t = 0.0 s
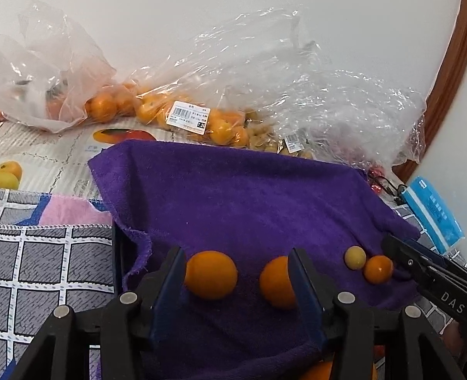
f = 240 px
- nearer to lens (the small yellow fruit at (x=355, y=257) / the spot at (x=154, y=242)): the spot at (x=154, y=242)
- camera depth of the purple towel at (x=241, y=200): 25 cm
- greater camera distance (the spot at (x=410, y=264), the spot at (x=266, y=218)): the spot at (x=266, y=218)
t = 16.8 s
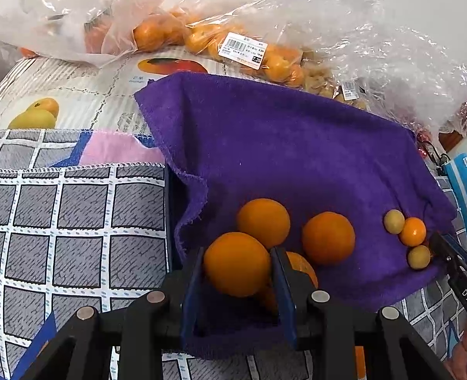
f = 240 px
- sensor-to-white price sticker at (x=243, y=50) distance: 26 cm
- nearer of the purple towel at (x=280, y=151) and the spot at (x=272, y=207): the spot at (x=272, y=207)
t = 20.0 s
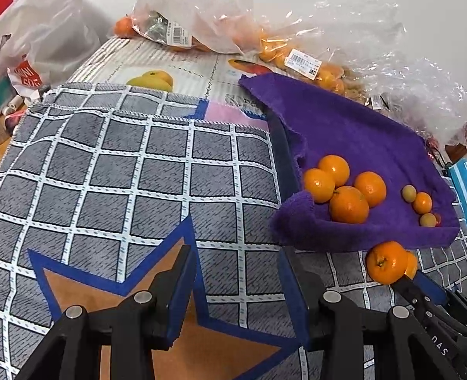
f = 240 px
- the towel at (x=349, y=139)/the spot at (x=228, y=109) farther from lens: the towel at (x=349, y=139)
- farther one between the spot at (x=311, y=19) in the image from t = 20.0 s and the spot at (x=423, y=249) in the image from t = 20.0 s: the spot at (x=311, y=19) in the image from t = 20.0 s
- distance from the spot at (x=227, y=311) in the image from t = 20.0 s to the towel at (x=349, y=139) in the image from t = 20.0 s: 28 cm
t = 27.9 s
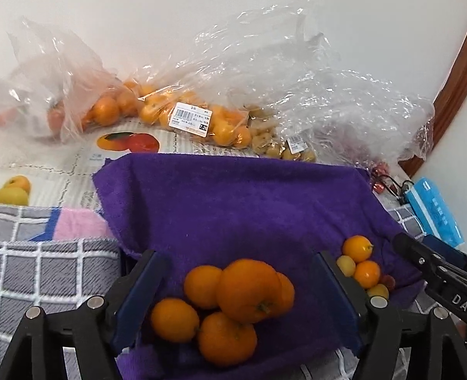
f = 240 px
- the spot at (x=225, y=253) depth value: 21 cm
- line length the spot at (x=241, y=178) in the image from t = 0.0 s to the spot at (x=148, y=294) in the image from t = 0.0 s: 20 cm
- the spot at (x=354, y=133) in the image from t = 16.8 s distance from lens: 26 cm
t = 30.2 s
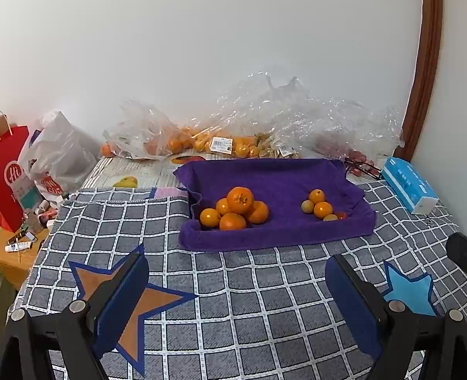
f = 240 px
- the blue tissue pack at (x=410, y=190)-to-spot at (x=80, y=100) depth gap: 13 cm
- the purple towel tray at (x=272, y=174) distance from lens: 52 cm
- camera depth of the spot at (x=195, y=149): 60 cm
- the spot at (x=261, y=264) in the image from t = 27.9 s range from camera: 15 cm
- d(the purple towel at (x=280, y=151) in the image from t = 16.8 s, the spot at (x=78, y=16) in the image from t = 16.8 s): 24 cm
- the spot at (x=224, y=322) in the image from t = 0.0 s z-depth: 14 cm
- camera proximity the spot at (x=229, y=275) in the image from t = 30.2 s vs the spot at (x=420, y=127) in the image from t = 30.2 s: the spot at (x=229, y=275) in the image from t = 30.2 s
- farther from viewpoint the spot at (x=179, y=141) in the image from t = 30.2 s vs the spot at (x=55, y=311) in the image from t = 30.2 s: the spot at (x=179, y=141) in the image from t = 30.2 s
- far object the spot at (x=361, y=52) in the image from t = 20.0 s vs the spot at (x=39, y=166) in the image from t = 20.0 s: the spot at (x=361, y=52) in the image from t = 20.0 s
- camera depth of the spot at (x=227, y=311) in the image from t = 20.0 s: 15 cm
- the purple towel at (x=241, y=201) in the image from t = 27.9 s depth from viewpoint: 26 cm
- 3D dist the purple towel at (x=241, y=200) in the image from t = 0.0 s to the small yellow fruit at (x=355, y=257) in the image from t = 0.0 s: 13 cm
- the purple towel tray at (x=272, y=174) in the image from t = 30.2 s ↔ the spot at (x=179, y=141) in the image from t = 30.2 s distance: 25 cm
